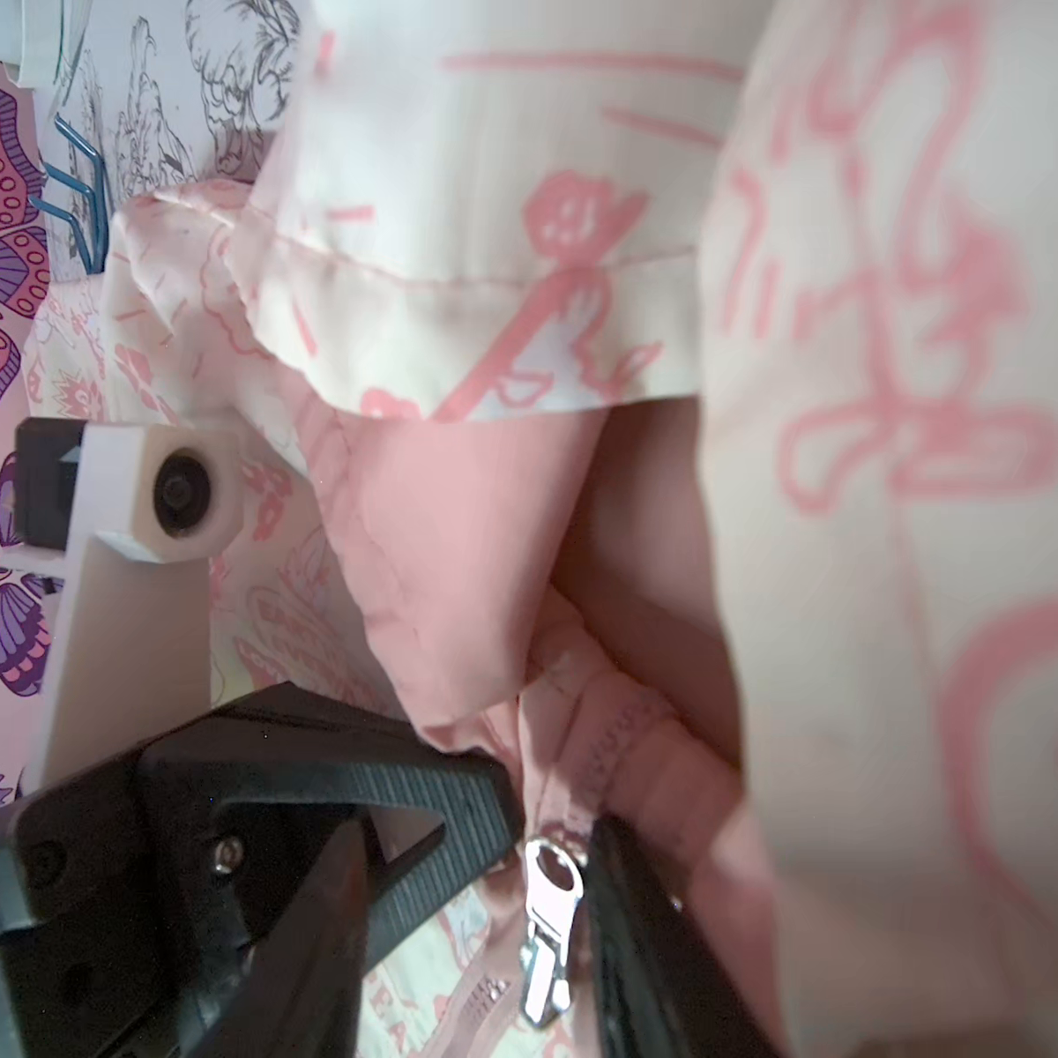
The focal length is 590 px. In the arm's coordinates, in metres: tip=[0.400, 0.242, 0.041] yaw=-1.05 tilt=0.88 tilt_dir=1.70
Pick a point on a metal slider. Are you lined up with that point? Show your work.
Metal slider: pixel (551, 865)
Spot straight below the gripper: (513, 835)
Gap right in the image ≈ -0.003 m
Gap up in the image ≈ -0.013 m
Image right, in the arm's axes = (cos(yaw), sin(yaw)) = (cos(-1.05), sin(-1.05)) = (0.498, -0.867)
Image up, in the arm's axes = (-sin(yaw), cos(yaw)) = (0.867, 0.498)
Move = gap right × image right + gap up × image up = -0.003 × (0.498, -0.867) + (-0.013) × (0.867, 0.498) = (-0.013, -0.004) m
Target = tip + move = (0.400, 0.242) + (-0.013, -0.004) = (0.387, 0.238) m
Distance to move = √((-0.013)² + (-0.004)²) = 0.014 m
Lined up (within 0.02 m)? 0.014 < 0.02, so yes
